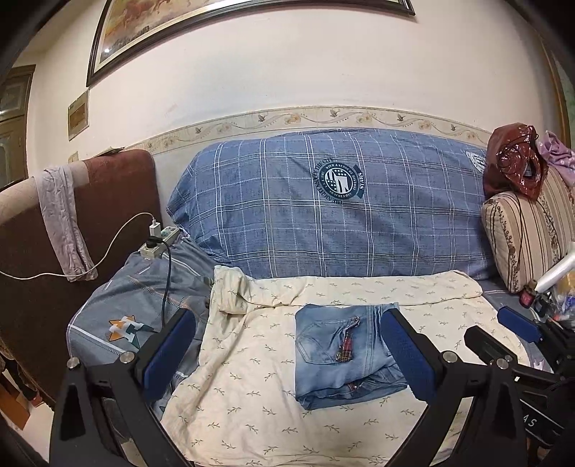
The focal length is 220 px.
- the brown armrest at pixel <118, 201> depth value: 27 in
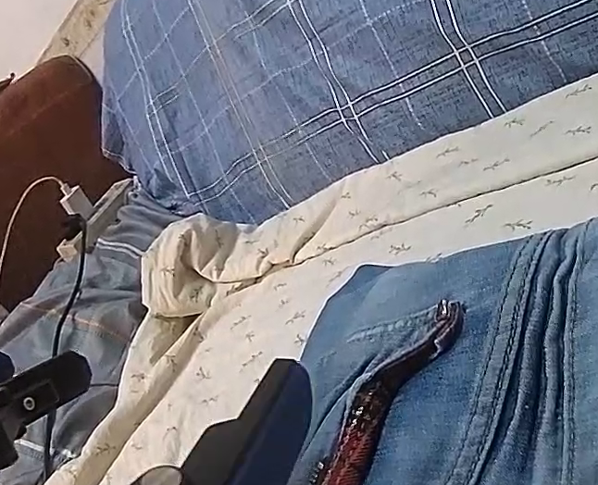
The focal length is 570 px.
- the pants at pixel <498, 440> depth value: 7 in
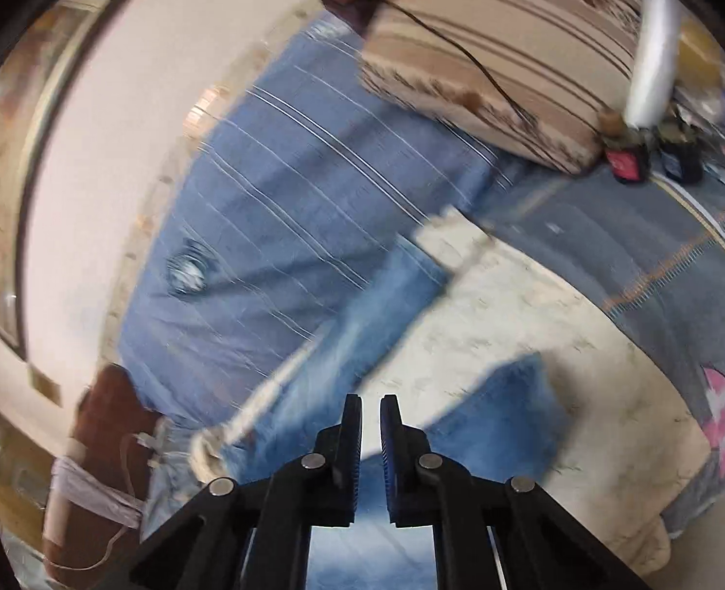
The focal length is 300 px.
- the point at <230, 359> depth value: 24 in
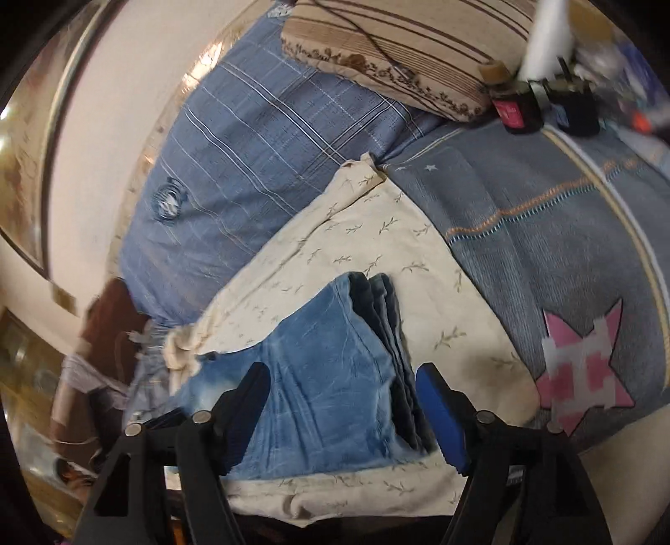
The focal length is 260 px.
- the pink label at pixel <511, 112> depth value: 7 in
